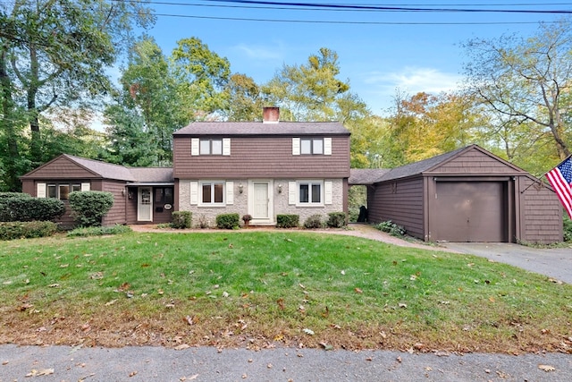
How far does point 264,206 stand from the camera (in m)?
13.9

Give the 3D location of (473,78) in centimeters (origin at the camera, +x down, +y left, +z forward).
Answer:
(-656, -1090, 1583)

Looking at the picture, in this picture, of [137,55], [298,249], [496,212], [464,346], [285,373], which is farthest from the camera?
[137,55]

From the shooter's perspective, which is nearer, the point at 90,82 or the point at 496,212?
the point at 90,82

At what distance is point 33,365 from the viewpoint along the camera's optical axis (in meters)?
2.59

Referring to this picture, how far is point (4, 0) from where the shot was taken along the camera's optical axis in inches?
238

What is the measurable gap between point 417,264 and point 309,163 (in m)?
8.51

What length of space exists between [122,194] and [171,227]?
150 inches

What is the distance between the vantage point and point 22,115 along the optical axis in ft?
51.0

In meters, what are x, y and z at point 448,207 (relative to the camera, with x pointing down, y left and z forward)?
(0.64, -6.07, 10.17)

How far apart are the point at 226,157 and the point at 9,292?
10.1 meters

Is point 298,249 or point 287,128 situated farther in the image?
point 287,128

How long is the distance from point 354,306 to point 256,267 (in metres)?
2.25

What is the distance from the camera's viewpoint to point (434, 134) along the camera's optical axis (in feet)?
69.5

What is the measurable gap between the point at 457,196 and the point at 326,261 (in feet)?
23.0

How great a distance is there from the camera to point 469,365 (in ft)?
8.66

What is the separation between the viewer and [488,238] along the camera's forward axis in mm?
10070

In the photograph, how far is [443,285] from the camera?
15.0 feet

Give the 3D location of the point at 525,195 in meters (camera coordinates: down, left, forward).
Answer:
(0.16, -8.62, 9.80)

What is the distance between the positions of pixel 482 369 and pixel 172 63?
2757cm

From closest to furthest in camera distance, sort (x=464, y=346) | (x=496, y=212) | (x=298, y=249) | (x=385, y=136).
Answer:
(x=464, y=346) < (x=298, y=249) < (x=496, y=212) < (x=385, y=136)

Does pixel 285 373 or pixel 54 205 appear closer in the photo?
pixel 285 373

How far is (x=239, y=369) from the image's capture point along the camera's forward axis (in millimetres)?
2564
